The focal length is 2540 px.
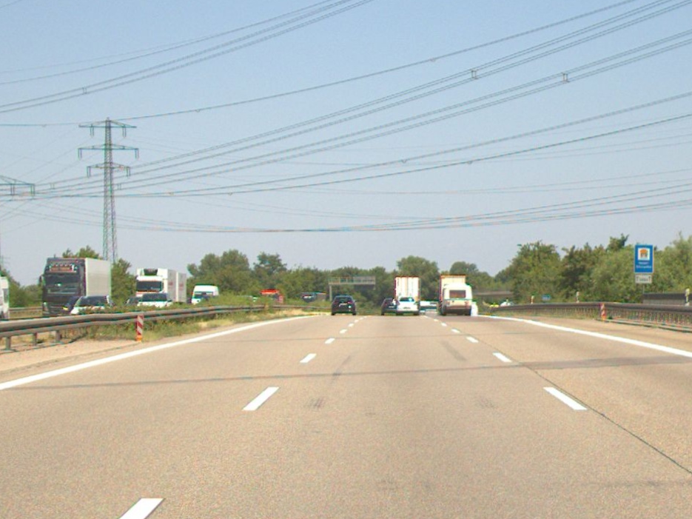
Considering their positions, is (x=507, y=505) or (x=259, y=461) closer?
(x=507, y=505)

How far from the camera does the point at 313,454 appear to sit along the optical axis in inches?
864

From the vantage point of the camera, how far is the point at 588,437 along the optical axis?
2429 centimetres

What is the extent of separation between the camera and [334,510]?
1675 cm

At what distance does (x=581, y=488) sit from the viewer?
720 inches

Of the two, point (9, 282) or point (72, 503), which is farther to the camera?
point (9, 282)

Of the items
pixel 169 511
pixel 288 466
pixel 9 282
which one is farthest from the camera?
pixel 9 282

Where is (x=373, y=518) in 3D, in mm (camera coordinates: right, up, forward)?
(173, -1636, 16096)

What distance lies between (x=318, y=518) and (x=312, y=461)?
4.86m

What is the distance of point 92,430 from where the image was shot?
2546 cm

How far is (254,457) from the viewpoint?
2166cm

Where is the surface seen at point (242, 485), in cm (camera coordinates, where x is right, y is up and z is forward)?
(-77, -167, 1885)

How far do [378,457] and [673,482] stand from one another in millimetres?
3586

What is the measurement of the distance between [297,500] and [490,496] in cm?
139

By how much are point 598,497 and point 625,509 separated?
2.97ft

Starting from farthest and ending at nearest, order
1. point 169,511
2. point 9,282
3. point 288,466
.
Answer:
point 9,282
point 288,466
point 169,511

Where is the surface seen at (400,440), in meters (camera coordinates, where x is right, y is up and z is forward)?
(0.51, -1.69, 23.86)

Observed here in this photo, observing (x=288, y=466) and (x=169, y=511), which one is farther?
(x=288, y=466)

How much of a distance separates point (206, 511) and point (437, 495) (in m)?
2.05

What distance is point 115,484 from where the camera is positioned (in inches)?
741

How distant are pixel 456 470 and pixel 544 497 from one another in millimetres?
2331

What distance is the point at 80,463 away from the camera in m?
20.6

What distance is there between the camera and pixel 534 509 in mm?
16803
